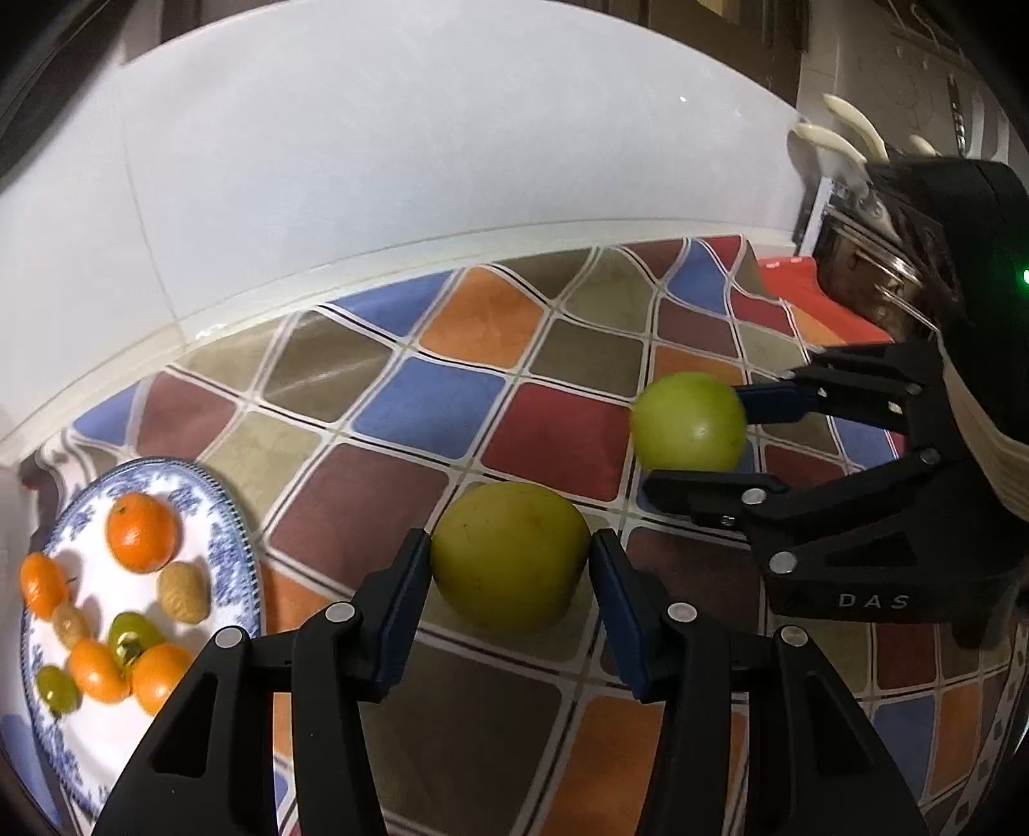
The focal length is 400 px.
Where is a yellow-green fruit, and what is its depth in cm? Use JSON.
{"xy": [512, 544], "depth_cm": 9.5}
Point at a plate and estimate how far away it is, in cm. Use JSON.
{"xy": [209, 509], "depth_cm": 14.8}
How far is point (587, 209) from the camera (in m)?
0.278
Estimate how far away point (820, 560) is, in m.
0.072
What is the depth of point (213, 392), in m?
0.196
